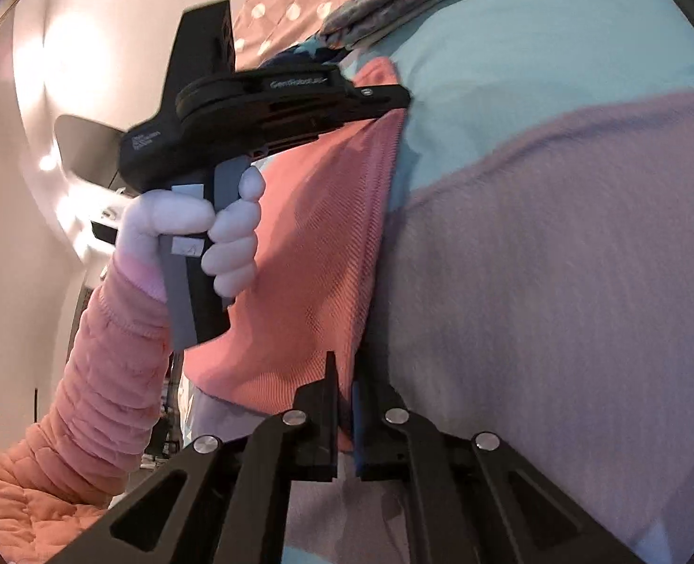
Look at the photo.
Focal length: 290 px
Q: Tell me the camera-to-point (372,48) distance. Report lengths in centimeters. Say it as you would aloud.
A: twenty-five centimetres
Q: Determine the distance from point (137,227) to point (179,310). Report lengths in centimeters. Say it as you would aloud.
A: six centimetres
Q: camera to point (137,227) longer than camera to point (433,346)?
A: yes
